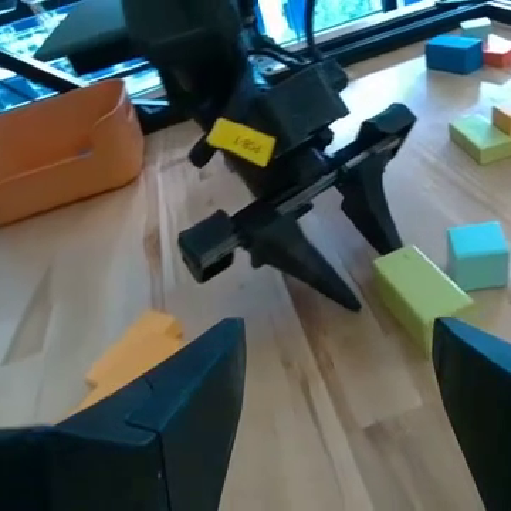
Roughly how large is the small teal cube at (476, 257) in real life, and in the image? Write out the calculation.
True size: about 3.8 cm
Endpoints: (473, 225), (480, 289)
Apparent size = sqrt((480 - 473)^2 + (289 - 225)^2) = 64 px
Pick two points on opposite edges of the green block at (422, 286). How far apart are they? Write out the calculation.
True size: about 3.6 cm
Endpoints: (395, 315), (440, 269)
Apparent size = sqrt((440 - 395)^2 + (315 - 269)^2) = 64 px
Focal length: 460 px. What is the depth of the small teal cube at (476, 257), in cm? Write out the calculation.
Depth = focal length * true size / apparent size = 460 * 3.8 / 64 = 27.3 cm
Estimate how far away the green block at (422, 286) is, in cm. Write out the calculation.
Depth = focal length * true size / apparent size = 460 * 3.6 / 64 = 25.9 cm
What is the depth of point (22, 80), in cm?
57.5
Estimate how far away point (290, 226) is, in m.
0.279
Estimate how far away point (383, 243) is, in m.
0.305
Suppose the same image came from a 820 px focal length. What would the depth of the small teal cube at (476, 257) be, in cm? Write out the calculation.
Depth = focal length * true size / apparent size = 820 * 3.8 / 64 = 48.7 cm
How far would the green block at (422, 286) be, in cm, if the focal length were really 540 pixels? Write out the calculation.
Depth = focal length * true size / apparent size = 540 * 3.6 / 64 = 30.4 cm
